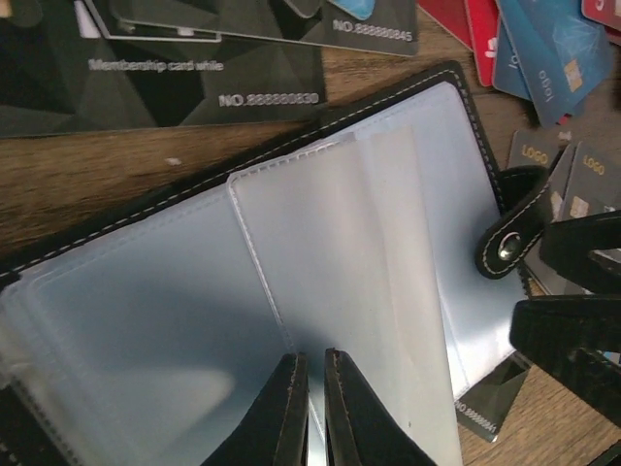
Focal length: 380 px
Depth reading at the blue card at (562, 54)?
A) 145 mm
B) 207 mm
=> A
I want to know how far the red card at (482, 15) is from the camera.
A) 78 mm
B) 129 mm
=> B
